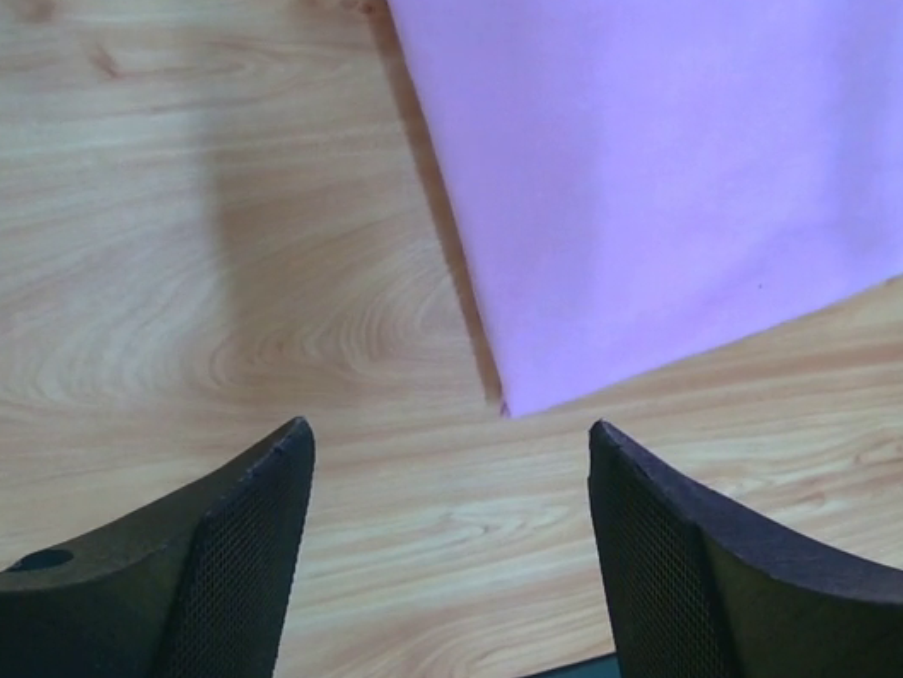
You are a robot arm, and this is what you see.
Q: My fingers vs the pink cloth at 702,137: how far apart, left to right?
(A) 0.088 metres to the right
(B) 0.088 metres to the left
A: (A) 0.088 metres to the right
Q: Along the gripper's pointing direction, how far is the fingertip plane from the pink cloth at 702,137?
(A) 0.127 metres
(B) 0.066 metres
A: (A) 0.127 metres
